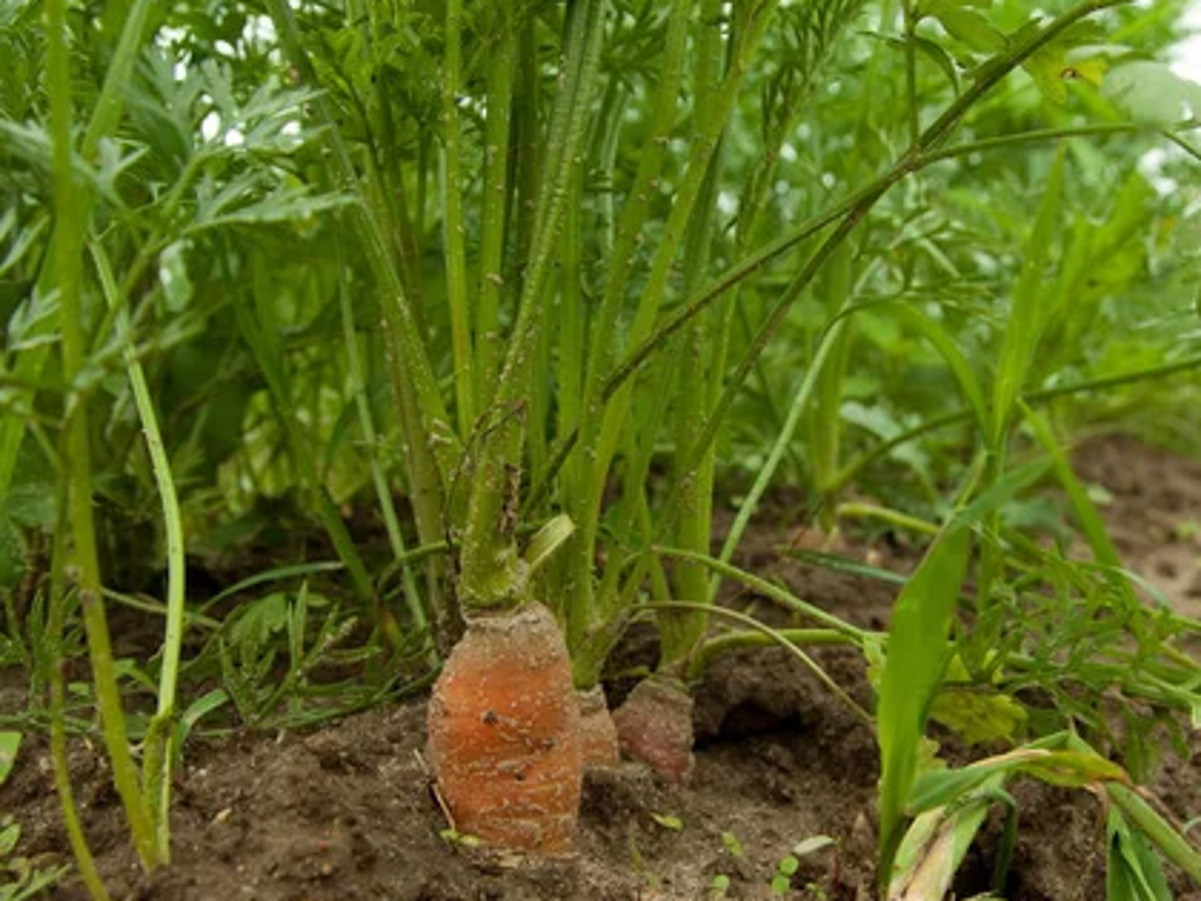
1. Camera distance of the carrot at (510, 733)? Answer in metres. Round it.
0.52
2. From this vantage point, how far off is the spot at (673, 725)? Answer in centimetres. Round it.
58
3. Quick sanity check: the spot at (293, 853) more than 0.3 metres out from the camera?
Yes
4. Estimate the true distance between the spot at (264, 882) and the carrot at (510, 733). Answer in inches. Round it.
3
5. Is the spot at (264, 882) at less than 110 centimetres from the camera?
Yes
